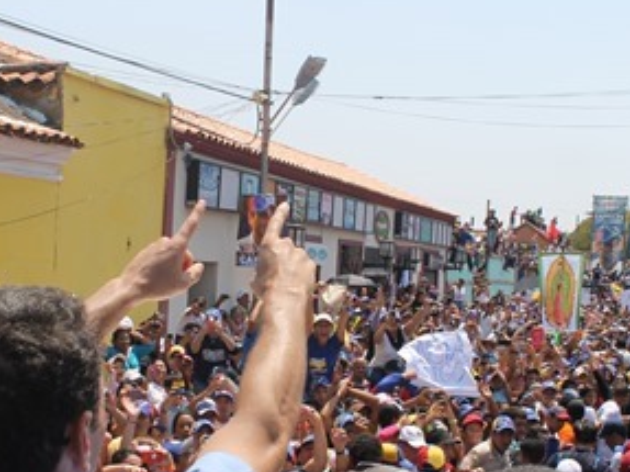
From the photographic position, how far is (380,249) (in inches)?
1285

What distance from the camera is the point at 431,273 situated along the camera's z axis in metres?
41.5

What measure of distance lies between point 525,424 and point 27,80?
348 inches

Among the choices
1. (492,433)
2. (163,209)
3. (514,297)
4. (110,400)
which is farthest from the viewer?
(514,297)

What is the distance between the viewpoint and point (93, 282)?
54.4ft

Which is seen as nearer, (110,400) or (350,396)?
(110,400)

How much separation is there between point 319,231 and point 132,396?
57.2 ft

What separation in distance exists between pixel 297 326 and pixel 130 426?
6.48m

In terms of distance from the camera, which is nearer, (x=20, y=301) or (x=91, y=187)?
(x=20, y=301)

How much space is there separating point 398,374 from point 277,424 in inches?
450

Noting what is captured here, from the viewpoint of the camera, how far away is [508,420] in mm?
9563

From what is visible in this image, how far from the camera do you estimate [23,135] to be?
543 inches

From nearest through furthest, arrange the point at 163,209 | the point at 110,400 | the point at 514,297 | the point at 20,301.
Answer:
the point at 20,301 → the point at 110,400 → the point at 163,209 → the point at 514,297

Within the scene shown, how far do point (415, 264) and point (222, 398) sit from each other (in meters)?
28.6

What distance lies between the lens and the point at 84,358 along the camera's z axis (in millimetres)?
1601

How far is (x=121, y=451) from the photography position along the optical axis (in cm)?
789

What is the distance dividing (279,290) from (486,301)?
28631 mm

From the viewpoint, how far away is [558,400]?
39.3 ft

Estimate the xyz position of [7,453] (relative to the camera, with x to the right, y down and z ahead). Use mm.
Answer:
(-419, 296, 1545)

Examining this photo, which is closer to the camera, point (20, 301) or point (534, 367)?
point (20, 301)

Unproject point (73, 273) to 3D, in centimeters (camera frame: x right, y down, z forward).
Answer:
(-339, 52, 1601)

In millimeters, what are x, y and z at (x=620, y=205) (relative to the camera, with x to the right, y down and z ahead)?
(20676, -2060, 79049)

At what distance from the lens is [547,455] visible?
9.55 meters
